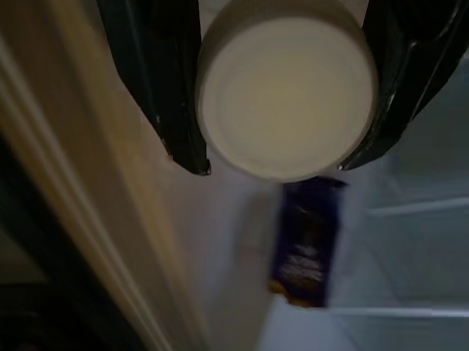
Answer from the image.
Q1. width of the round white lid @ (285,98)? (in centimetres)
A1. It's about 3.4 centimetres across.

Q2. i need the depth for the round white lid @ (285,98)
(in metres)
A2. About 0.077 metres.

